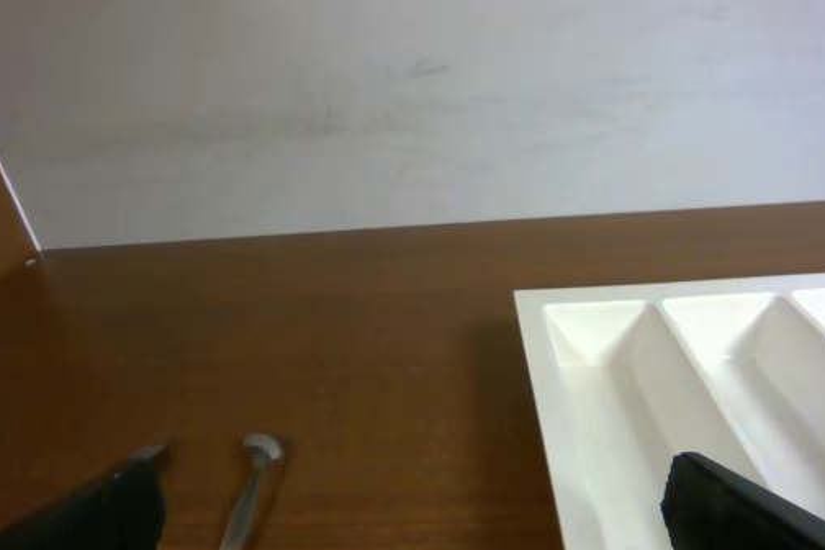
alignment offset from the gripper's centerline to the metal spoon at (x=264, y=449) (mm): left: 97 / down: 162
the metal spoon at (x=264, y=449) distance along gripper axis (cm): 18.7
